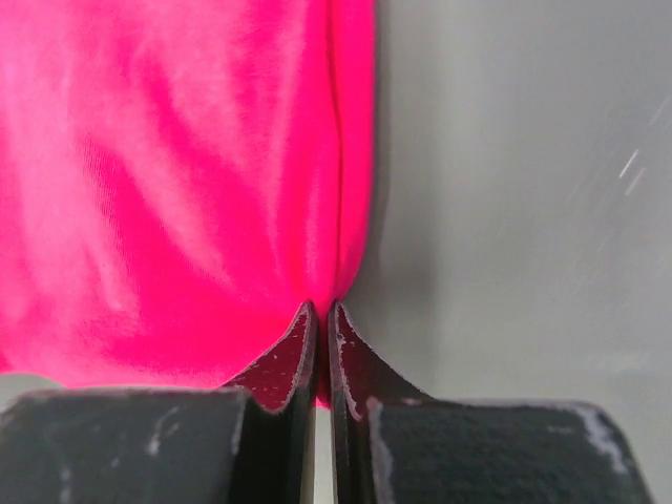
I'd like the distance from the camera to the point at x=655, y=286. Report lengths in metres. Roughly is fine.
0.12 metres.
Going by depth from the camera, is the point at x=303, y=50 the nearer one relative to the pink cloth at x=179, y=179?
Yes.
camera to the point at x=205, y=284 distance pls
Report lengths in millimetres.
151 millimetres.
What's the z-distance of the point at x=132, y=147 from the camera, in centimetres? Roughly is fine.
15 centimetres.
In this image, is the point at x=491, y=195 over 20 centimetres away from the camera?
No.
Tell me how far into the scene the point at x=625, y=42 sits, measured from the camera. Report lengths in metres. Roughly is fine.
0.11 metres.
